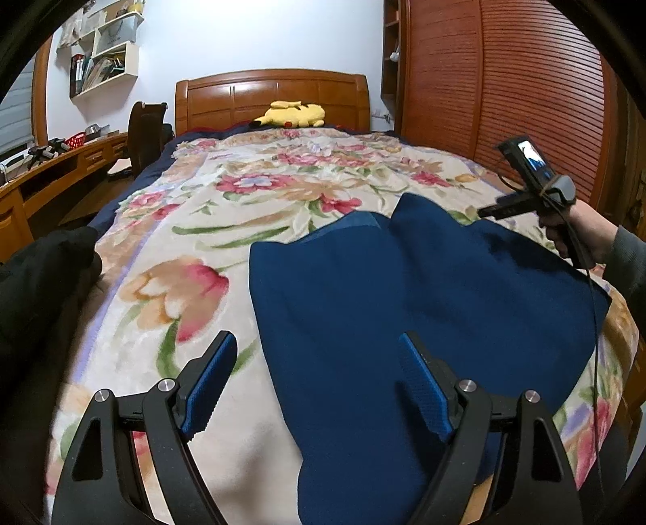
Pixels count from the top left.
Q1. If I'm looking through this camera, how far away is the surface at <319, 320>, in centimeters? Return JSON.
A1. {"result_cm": 20.1}

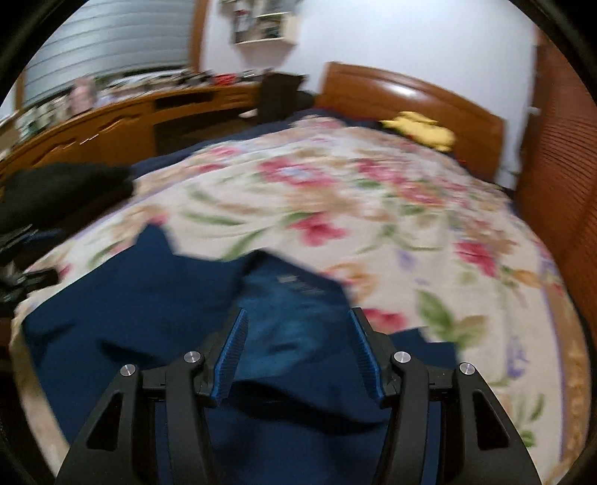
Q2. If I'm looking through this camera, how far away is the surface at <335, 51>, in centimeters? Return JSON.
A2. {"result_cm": 129.8}

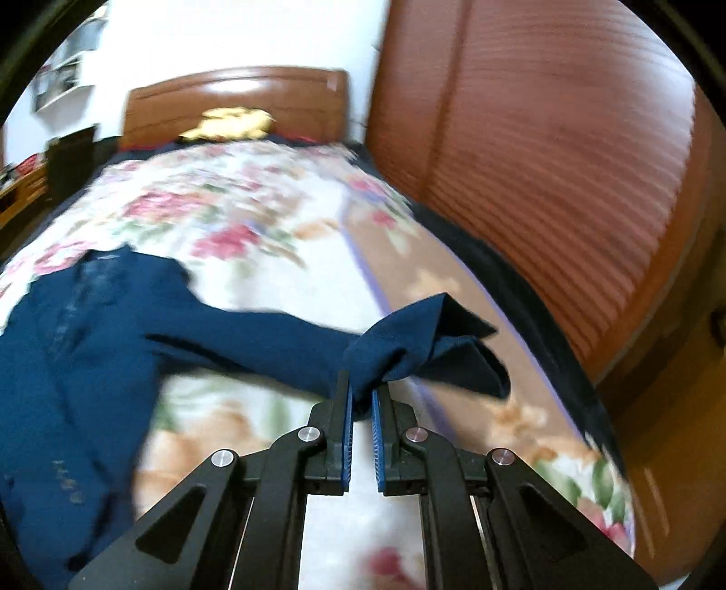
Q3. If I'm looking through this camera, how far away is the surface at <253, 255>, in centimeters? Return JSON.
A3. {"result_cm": 37.6}

